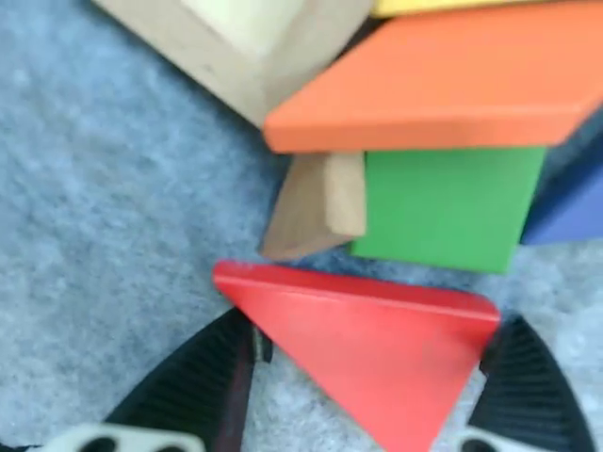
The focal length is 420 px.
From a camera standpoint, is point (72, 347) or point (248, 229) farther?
point (72, 347)

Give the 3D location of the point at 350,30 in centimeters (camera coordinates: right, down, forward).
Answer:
(0.7, -3.5, 7.5)

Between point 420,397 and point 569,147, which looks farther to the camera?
point 420,397

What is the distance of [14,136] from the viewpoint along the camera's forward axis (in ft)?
0.31

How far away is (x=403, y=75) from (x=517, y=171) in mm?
27

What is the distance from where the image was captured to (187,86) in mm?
87

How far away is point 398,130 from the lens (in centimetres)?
6.1

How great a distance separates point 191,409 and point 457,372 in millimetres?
66

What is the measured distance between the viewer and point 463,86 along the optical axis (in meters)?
0.06

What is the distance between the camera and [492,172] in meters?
0.07

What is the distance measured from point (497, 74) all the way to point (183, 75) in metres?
0.06

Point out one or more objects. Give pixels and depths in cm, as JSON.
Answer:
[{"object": "flat red triangle", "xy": [367, 353], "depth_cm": 11.0}]

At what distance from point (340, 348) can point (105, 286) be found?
6.6cm

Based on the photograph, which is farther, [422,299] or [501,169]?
[422,299]

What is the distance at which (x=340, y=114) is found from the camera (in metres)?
0.06

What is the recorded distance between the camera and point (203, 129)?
0.298 feet

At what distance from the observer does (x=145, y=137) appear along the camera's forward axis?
0.305 ft

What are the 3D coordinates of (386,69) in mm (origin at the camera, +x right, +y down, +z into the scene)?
(11, -24, 66)
